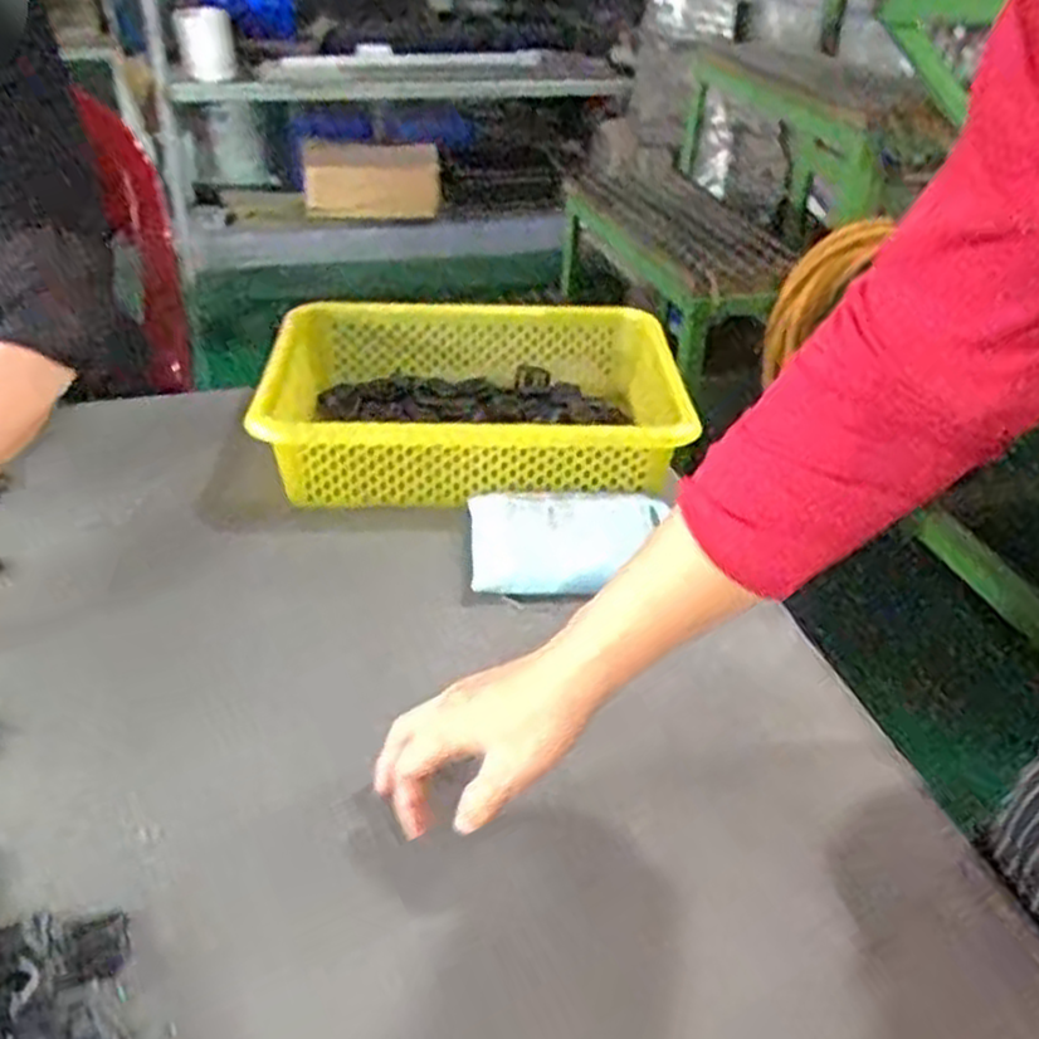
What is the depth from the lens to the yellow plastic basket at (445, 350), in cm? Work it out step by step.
Edge pixels: (244, 415), (698, 415)
Real size parallel to the image plane ≈ 40.5 cm
Apparent size = 698 - 244 = 454 px
Focal length ≈ 980 px
Depth = focal length · real size / apparent size = 980 · 40.5 / 454 = 87.4 cm
